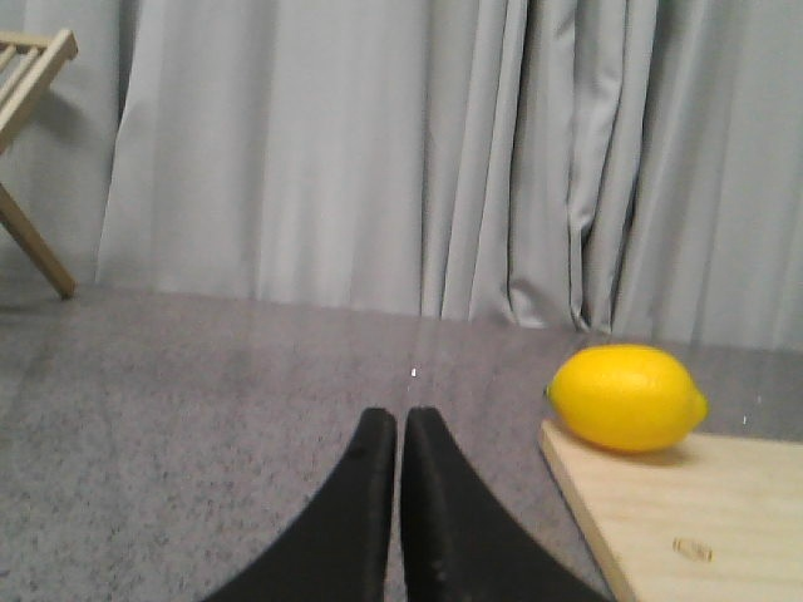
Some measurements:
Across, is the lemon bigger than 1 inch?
Yep

